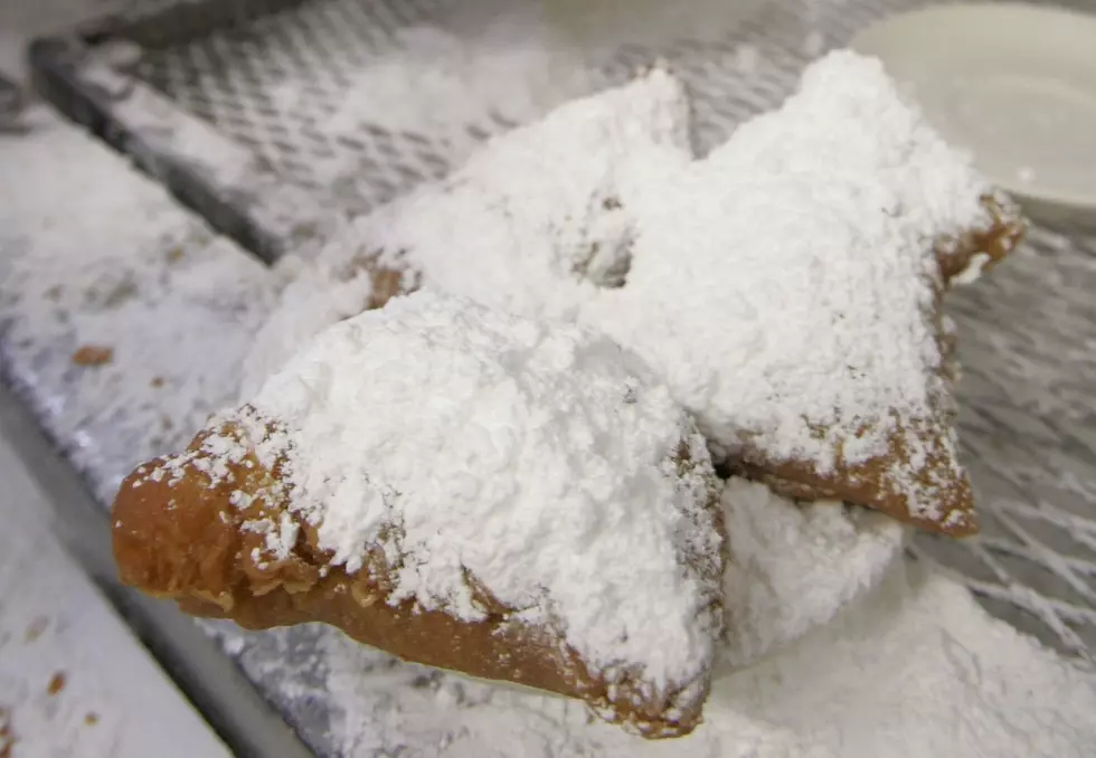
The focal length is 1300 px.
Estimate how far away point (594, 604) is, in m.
0.195
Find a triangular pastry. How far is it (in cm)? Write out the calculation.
Pixel: (453, 511)
Endpoints: (140, 466), (721, 551)
Span in the image = sqrt((721 - 140)^2 + (551 - 466)^2) = 587 px
Actual span: about 9.0 cm
Depth = focal length * actual span / span in the image = 1300 * 9.0 / 587 = 19.9 cm
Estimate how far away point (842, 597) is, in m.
0.234
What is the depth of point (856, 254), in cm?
24.0
